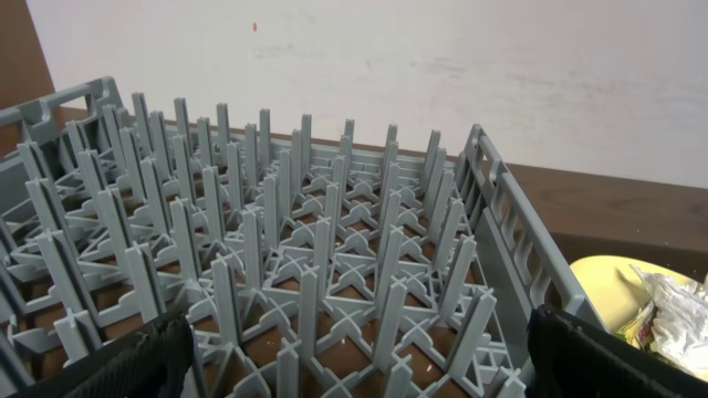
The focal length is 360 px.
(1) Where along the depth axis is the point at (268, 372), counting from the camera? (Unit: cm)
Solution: Roughly 23.5 centimeters.
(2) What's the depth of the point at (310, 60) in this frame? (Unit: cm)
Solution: Roughly 55.4 centimeters.
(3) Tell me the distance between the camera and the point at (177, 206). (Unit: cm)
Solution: Roughly 25.9 centimeters.
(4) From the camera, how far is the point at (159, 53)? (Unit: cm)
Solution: Roughly 56.2 centimeters.
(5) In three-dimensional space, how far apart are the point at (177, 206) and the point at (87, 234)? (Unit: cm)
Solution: Roughly 15.3 centimeters.
